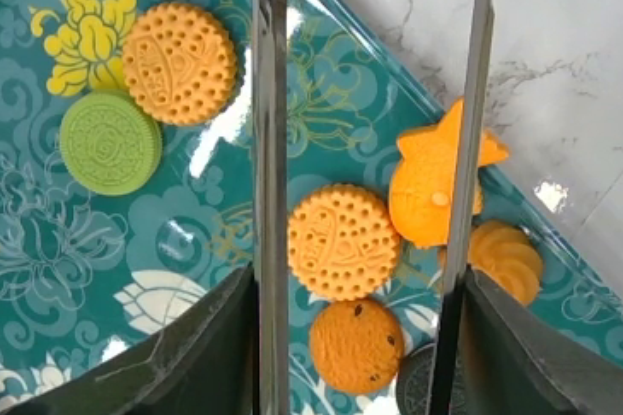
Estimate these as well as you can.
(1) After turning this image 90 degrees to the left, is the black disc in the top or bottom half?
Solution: top
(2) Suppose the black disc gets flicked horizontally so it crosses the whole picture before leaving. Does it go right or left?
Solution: left
